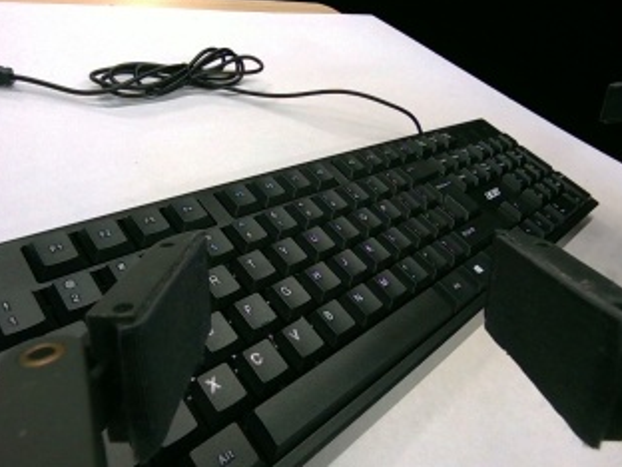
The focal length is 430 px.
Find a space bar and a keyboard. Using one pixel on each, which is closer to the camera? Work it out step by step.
Space bar: at (298, 410), depth ≈ 14.9 cm
Keyboard: at (347, 236), depth ≈ 21.8 cm
Comparison: 14.9 < 21.8
Answer: space bar
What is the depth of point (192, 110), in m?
0.303
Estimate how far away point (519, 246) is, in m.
0.089
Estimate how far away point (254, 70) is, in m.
0.350
